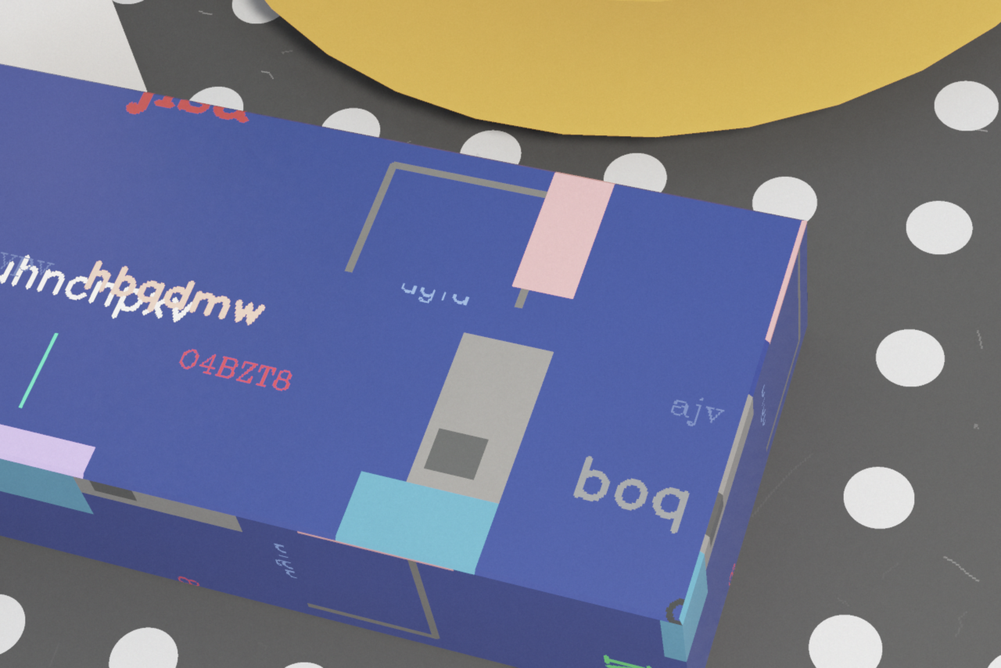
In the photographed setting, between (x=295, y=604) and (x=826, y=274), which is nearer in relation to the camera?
(x=295, y=604)

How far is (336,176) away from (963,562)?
0.470ft

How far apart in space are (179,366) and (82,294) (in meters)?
0.03

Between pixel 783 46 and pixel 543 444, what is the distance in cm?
12.5

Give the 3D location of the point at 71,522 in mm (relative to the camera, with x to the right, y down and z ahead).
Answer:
(-83, 37, 445)

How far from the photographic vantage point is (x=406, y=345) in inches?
16.97

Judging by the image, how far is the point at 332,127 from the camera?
1.677 feet

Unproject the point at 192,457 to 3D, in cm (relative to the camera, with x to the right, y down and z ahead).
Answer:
(-5.7, 2.3, 42.3)

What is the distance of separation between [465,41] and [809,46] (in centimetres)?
7.5

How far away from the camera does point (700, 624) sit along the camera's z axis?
1.356 feet

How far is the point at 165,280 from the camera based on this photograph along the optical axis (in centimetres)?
44.6

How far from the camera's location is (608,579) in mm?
400

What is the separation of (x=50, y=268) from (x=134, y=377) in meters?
0.03

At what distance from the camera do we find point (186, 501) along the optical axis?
0.42m

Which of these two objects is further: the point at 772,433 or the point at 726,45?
the point at 726,45

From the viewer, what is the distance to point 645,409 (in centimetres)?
41.8

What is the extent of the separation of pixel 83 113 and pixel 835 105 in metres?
0.16

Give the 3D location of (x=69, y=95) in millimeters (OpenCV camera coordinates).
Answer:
(-89, -49, 474)

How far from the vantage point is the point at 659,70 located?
49.4cm

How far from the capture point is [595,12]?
51.2 centimetres
